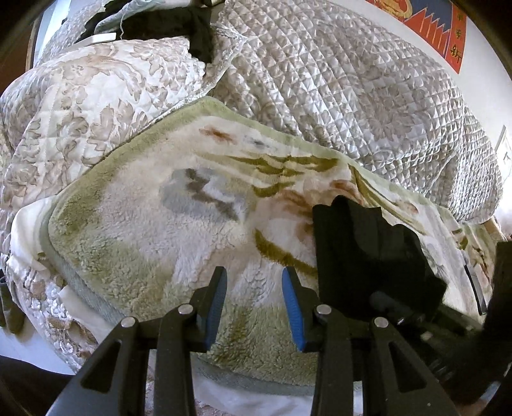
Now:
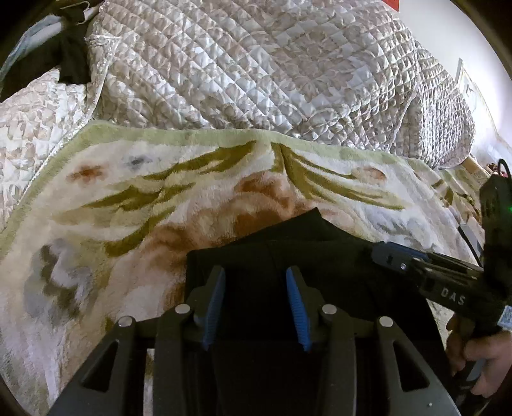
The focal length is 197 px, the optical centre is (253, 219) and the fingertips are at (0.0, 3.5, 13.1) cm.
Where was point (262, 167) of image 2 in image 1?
[345, 177]
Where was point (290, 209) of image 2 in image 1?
[363, 205]
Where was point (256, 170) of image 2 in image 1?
[341, 178]
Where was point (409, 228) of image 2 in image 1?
[428, 248]
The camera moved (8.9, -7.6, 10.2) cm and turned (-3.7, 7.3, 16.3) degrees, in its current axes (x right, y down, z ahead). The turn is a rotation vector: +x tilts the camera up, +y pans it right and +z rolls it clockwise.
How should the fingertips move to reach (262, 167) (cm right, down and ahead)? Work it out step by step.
In image 1: (345, 177)
Lens distortion: too large to triangulate
Depth by eye ~ 25.9 cm
Right of the camera ~ 1.3 cm
Down from the camera ~ -7.1 cm
Offset = (right, down, depth) - fingertips = (1.3, -7.1, 25.9) - (0.0, 3.5, 13.1) = (1.3, -10.6, 12.8) cm
Is that point where the fingertips would close? no
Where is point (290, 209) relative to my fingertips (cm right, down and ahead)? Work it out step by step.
In image 1: (363, 205)
Lens distortion: too large to triangulate
Depth by eye ~ 20.8 cm
Right of the camera = (x - centre x) * depth / focal length = (290 - 253) * 20.8 / 197 = 3.9 cm
Down from the camera = (y - centre y) * depth / focal length = (209 - 219) * 20.8 / 197 = -1.1 cm
Offset = (right, down, depth) - fingertips = (3.9, -1.1, 20.8) - (0.0, 3.5, 13.1) = (3.9, -4.6, 7.7) cm
Is that point where the fingertips would close? no
